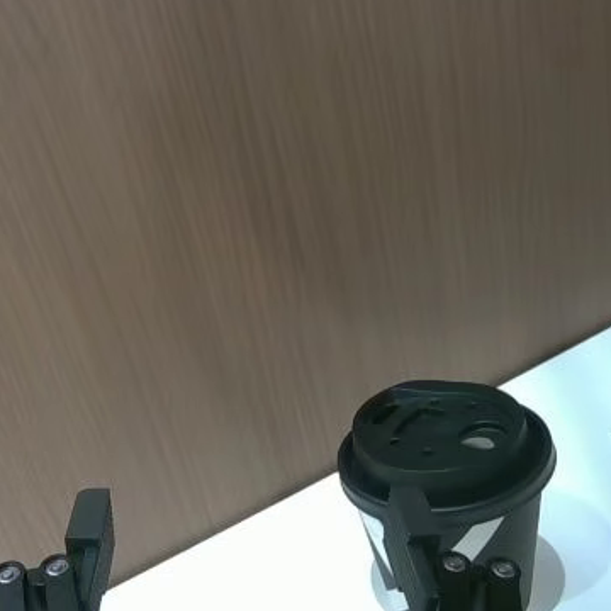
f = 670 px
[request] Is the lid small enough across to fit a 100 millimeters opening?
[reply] Yes
